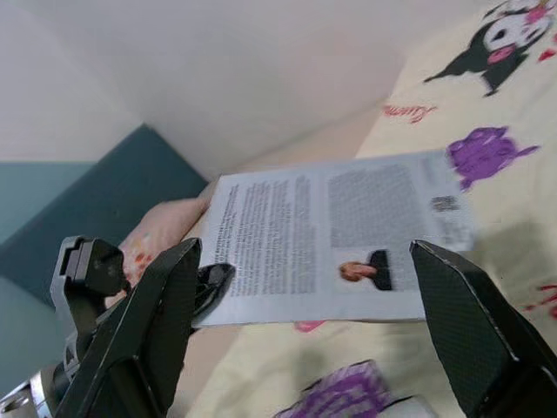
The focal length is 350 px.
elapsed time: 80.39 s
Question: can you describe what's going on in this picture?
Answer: an open magazine or book with columns of text and a small photo of a person is lying on a cream sheet with cartoon prints. two dark gripper fingers reach in from the bottom of the view. behind it there's a pale wall, a teal cushioned panel and something pinkish that looks like a pillow.

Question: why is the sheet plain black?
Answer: it isn't, it's cream with colourful cartoon prints

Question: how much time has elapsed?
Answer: 80.39 seconds have elapsed.

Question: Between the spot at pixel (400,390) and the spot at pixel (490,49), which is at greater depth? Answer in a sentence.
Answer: The spot at pixel (490,49) lies farther out.

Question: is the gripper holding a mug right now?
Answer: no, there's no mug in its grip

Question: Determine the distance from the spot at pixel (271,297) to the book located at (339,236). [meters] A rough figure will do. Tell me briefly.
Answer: Best guess: 0.06 metres.

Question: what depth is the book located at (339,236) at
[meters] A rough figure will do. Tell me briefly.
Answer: Estimated at 0.24 metres.

